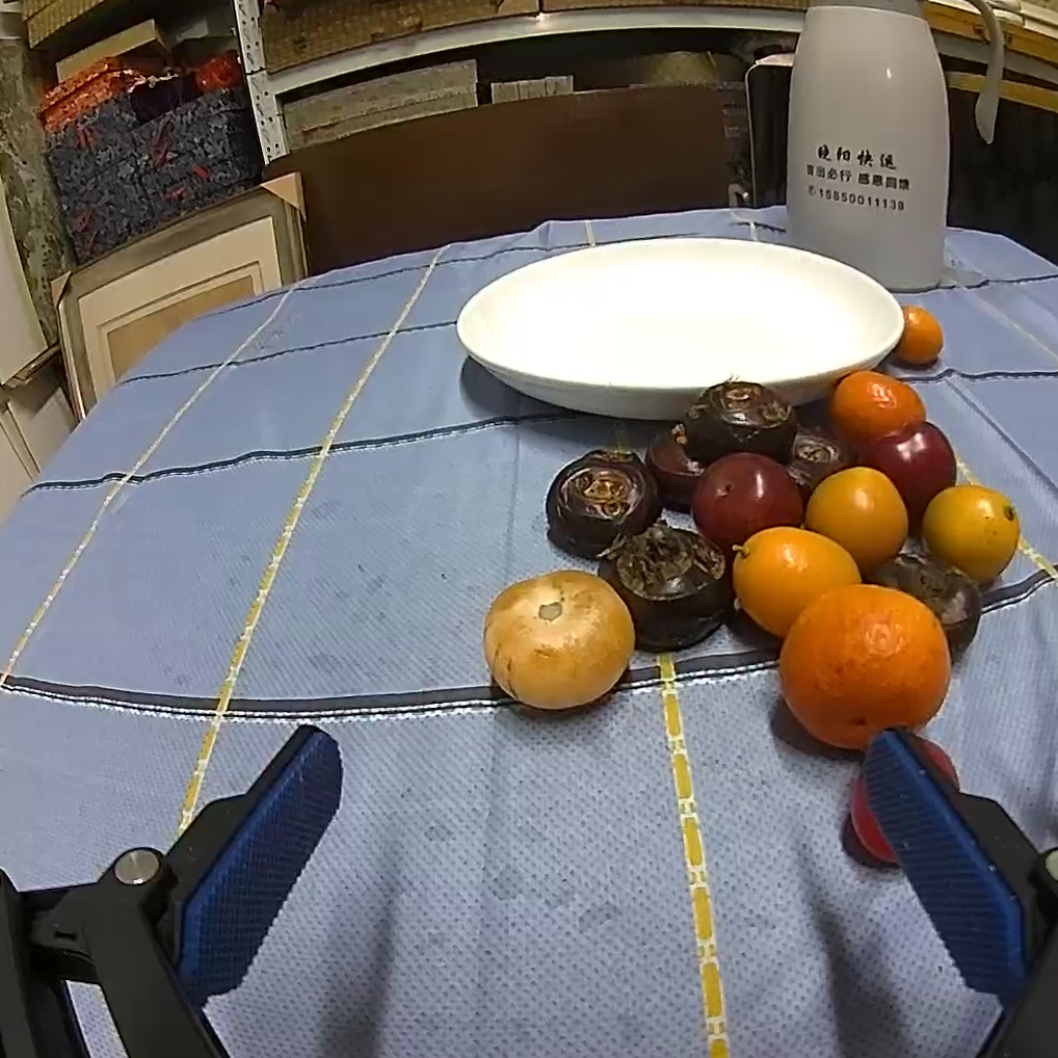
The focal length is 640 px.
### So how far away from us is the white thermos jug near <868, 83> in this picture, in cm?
34.4 centimeters

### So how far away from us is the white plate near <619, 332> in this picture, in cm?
38.2 centimeters

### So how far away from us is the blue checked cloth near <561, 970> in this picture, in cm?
13.0 centimeters

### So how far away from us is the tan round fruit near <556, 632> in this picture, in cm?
17.4 centimeters

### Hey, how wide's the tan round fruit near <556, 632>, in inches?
1.7 inches

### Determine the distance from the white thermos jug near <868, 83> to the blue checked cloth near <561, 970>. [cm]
53.5 centimeters

